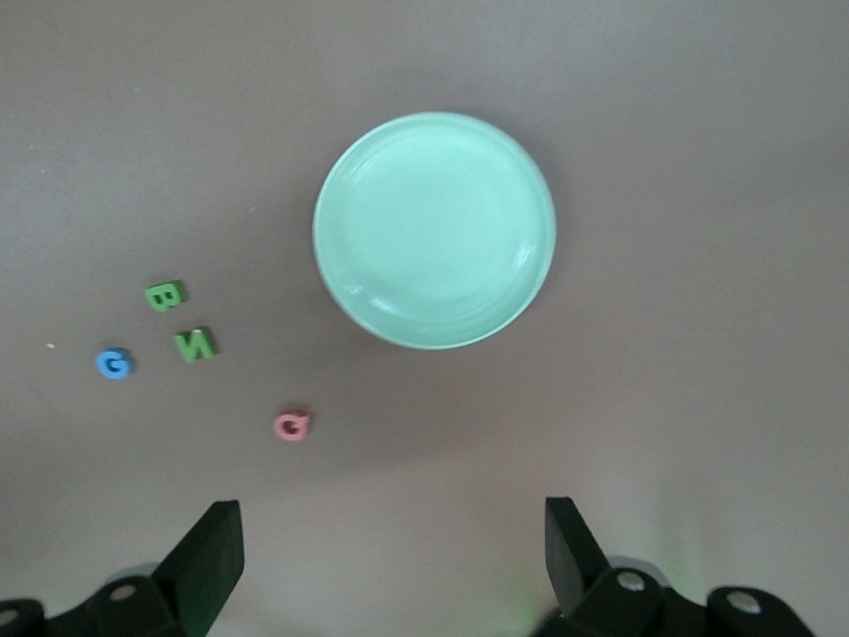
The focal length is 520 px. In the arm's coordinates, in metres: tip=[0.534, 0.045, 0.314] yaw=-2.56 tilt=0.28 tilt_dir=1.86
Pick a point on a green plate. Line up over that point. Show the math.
Green plate: at (434, 231)
Spot straight below the gripper: (439, 255)
Error right in the image: about -0.004 m
Error up in the image: about 0.021 m
Image right, in the arm's axes = (cos(yaw), sin(yaw)) = (cos(-2.56), sin(-2.56)) = (-0.836, -0.549)
Image up, in the arm's axes = (-sin(yaw), cos(yaw)) = (0.549, -0.836)
Move = error right * image right + error up * image up = -0.004 * (-0.836, -0.549) + 0.021 * (0.549, -0.836) = (0.015, -0.015) m
Target = tip + move = (0.534, 0.045) + (0.015, -0.015) = (0.549, 0.030) m
Distance to move = sqrt(0.015^2 + (-0.015)^2) = 0.021 m
Lined up already (within 0.02 m)? 0.021 >= 0.02, so no
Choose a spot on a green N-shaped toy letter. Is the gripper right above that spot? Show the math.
Green N-shaped toy letter: at (195, 344)
Spot straight below the gripper: (439, 255)
Error right in the image: about -0.238 m
Error up in the image: about -0.089 m
Image right, in the arm's axes = (cos(yaw), sin(yaw)) = (cos(-2.56), sin(-2.56)) = (-0.836, -0.549)
Image up, in the arm's axes = (-sin(yaw), cos(yaw)) = (0.549, -0.836)
Move = error right * image right + error up * image up = -0.238 * (-0.836, -0.549) + (-0.089) * (0.549, -0.836) = (0.150, 0.205) m
Target = tip + move = (0.534, 0.045) + (0.150, 0.205) = (0.684, 0.250) m
Distance to move = sqrt(0.150^2 + 0.205^2) = 0.254 m
Lined up (within 0.02 m)? 0.254 >= 0.02, so no
